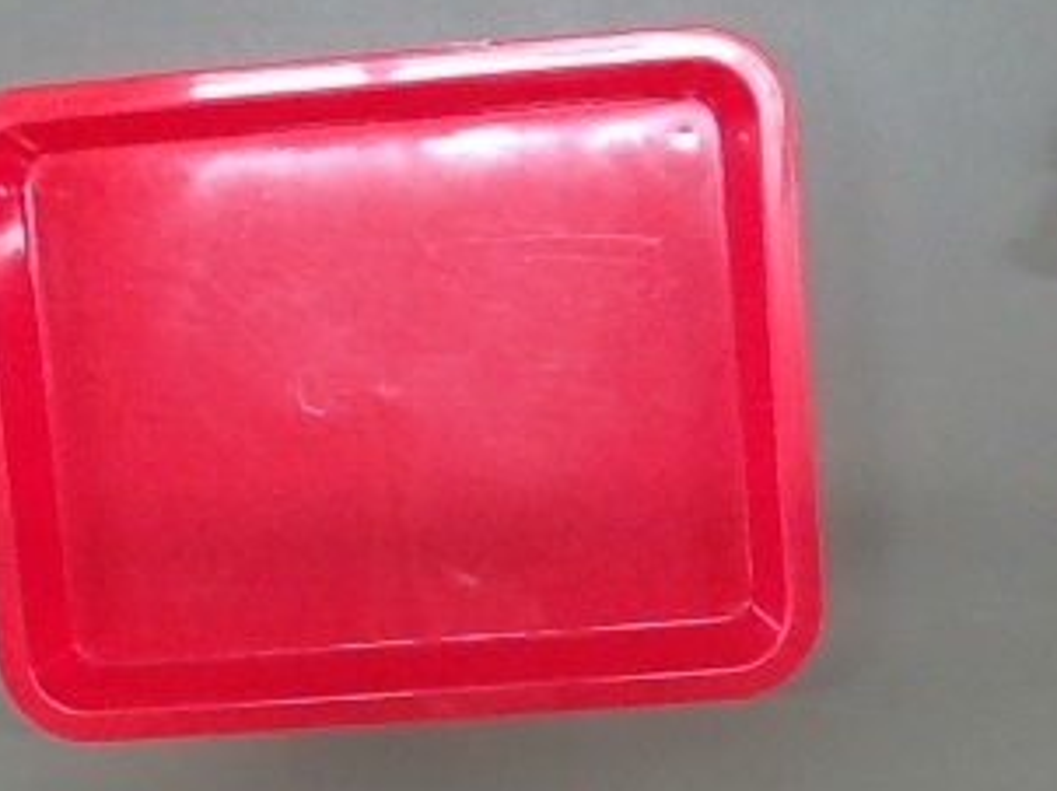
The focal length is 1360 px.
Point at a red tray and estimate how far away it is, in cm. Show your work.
Pixel: (390, 386)
Endpoints: (360, 57), (411, 720)
Size in pixels = sqrt((411 - 360)**2 + (720 - 57)**2) = 665 px
True size ~ 26.2 cm
Distance from the camera = focal length * true size / size in pixels = 1360 * 26.2 / 665 = 53.6 cm
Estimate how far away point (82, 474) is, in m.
0.564
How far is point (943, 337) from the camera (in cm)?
54.9
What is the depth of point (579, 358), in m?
0.553
